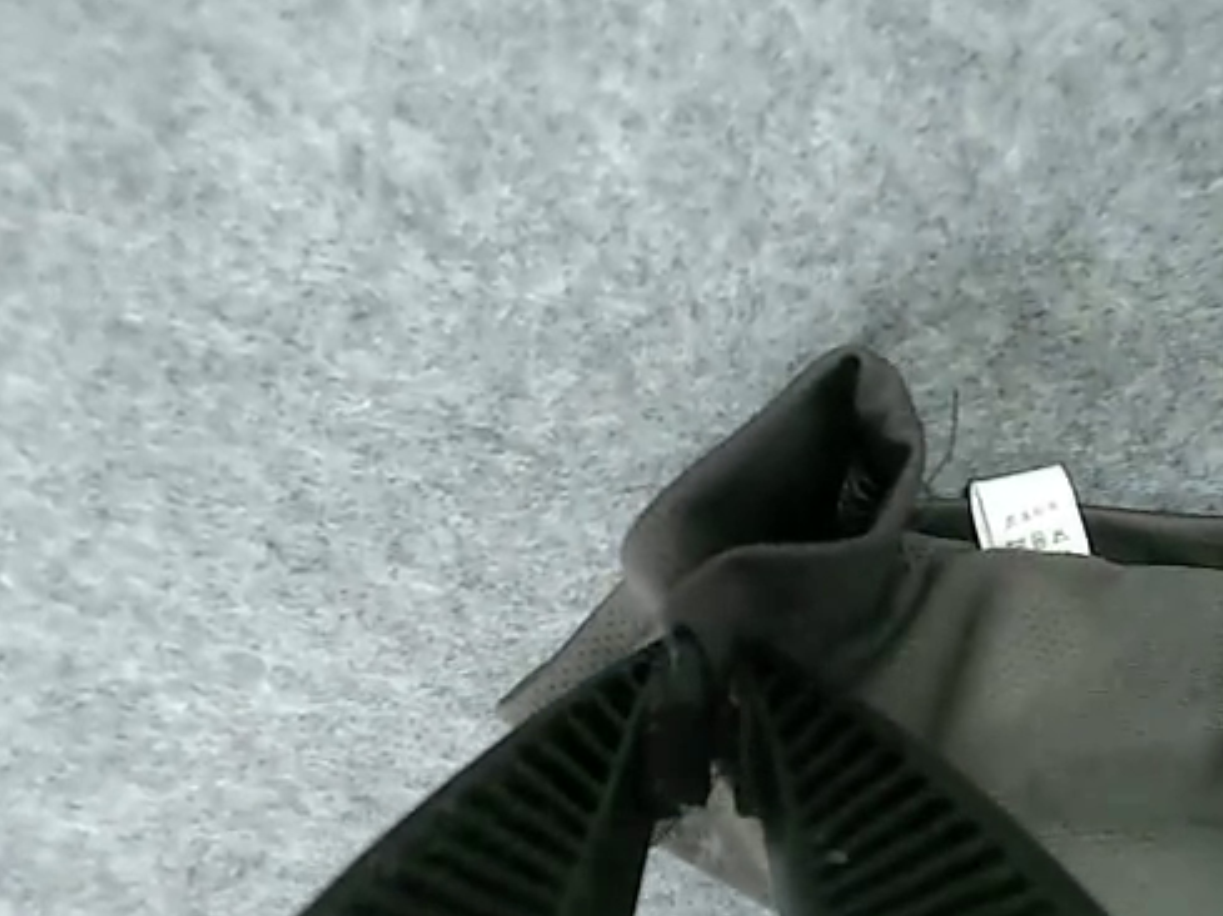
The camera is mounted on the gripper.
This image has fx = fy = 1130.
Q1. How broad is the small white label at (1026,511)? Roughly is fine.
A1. About 1cm across.

